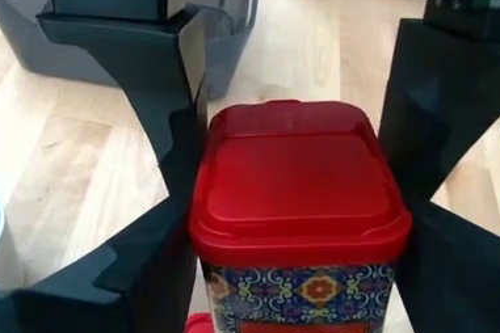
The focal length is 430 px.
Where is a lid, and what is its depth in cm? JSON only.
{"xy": [213, 232], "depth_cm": 8.5}
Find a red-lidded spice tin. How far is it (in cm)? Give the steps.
Location: (298, 214)
Endpoints: (190, 235), (408, 235)
Apparent size = 408 - 190 = 218 px
True size: about 4.3 cm
Depth = focal length * true size / apparent size = 430 * 4.3 / 218 = 8.5 cm
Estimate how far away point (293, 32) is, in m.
0.436
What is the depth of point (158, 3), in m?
0.086
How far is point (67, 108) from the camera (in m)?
0.334
